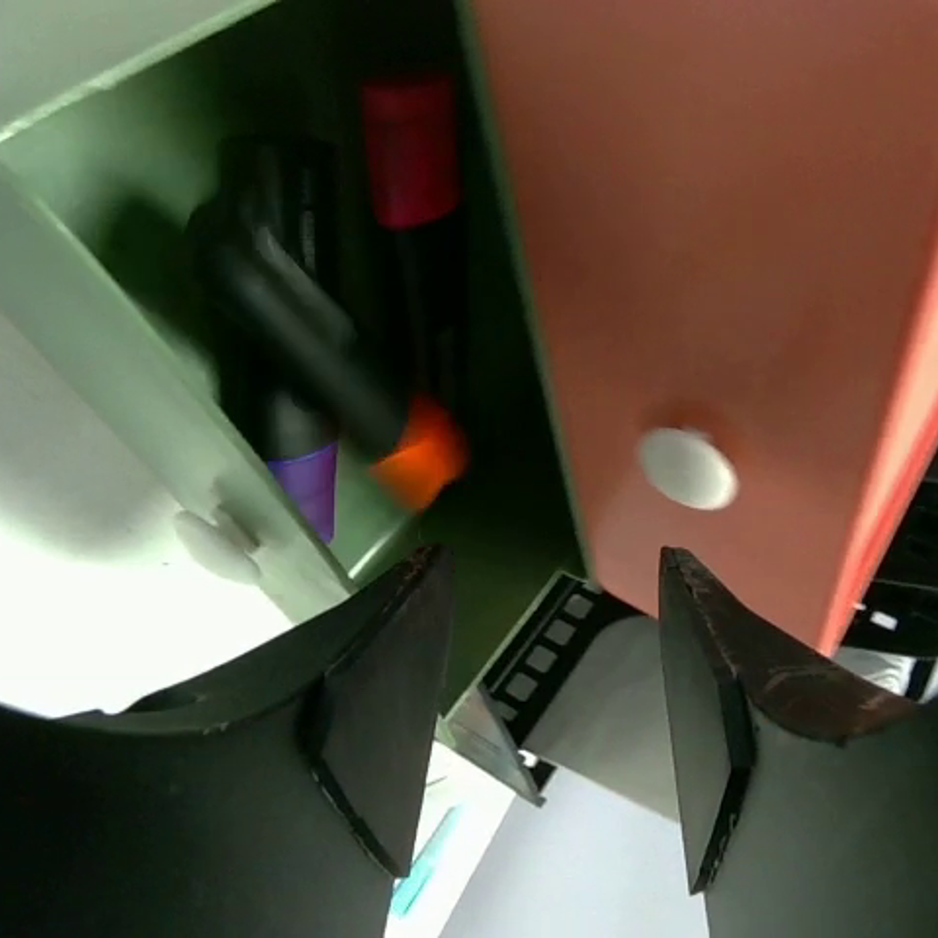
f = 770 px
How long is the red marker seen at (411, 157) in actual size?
About 8.3 centimetres

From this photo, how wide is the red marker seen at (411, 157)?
About 2.0 centimetres

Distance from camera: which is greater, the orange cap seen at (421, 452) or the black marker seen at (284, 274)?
The orange cap

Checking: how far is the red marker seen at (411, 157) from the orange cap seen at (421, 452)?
About 7.5 centimetres

